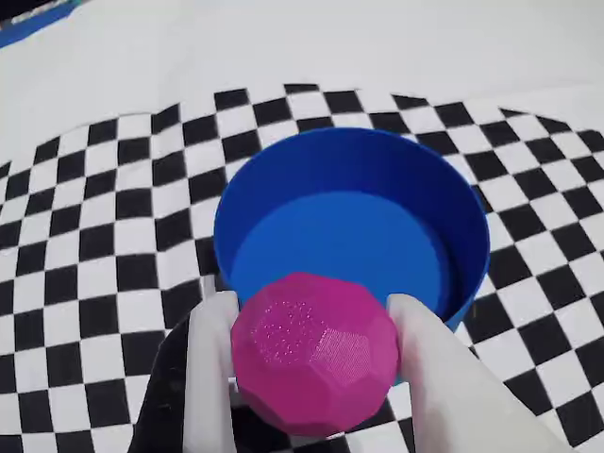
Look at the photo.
depth from camera for the spot at (371, 181)
Options: 52.5 centimeters | 10.8 centimeters | 4.9 centimeters | 23.9 centimeters
Answer:
23.9 centimeters
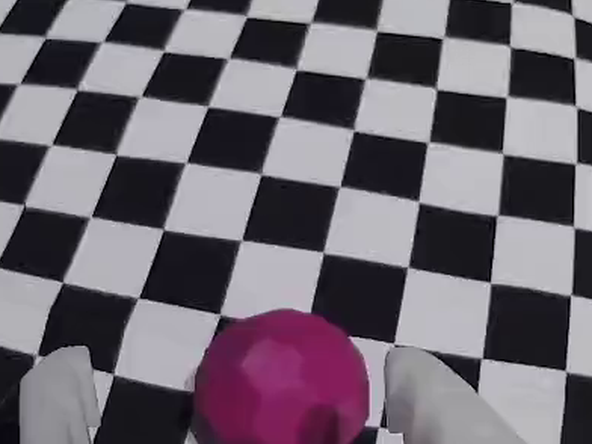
depth from camera for the spot at (328, 177)
Options: 31.8 centimeters | 21.1 centimeters | 14.1 centimeters
Answer:
21.1 centimeters
